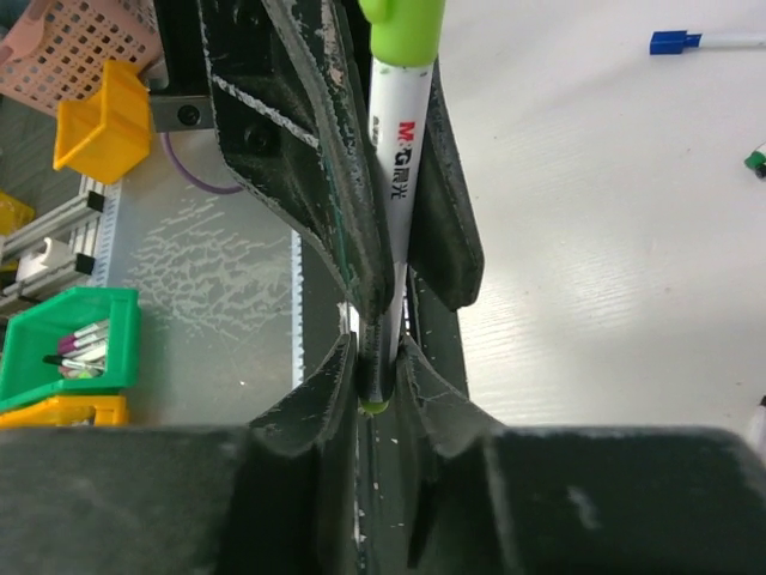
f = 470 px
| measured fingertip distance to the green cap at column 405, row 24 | 3.9 inches |
